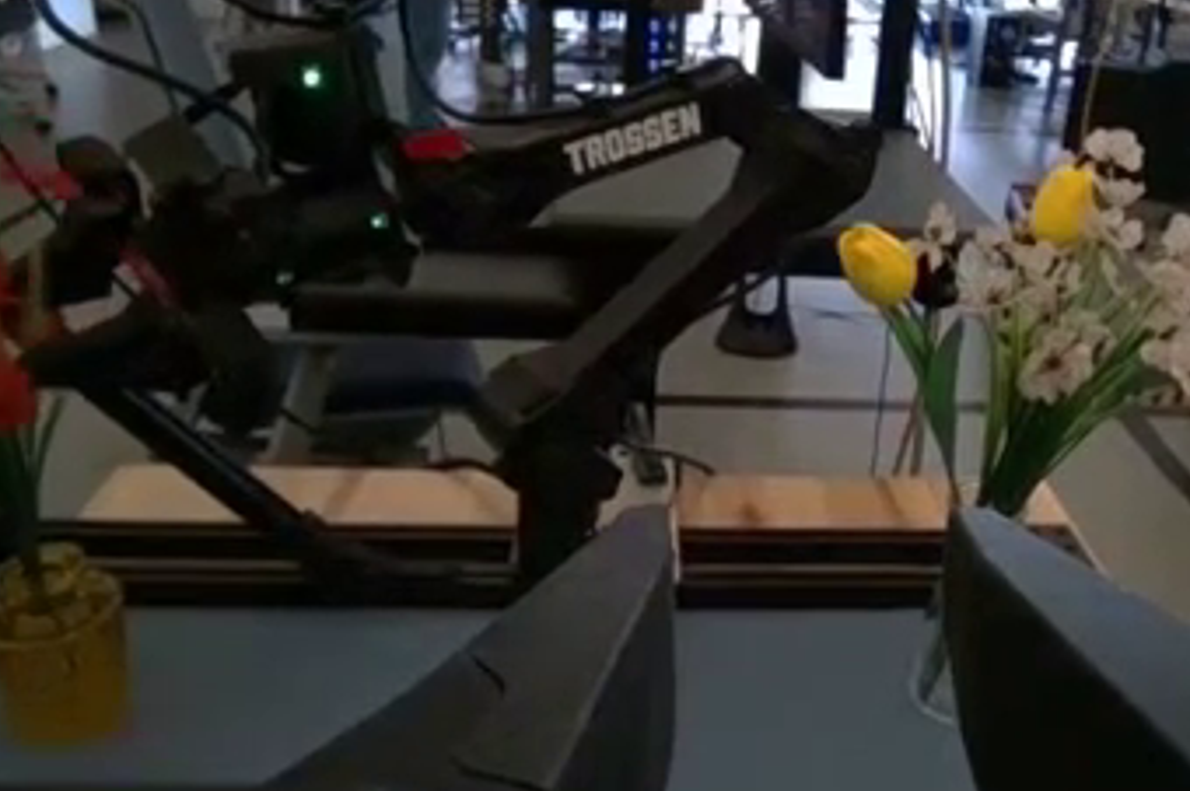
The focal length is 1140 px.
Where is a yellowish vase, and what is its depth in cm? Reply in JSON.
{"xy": [50, 621], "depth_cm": 61.1}
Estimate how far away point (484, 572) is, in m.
0.781
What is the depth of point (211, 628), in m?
0.729
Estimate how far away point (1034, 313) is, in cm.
55.1
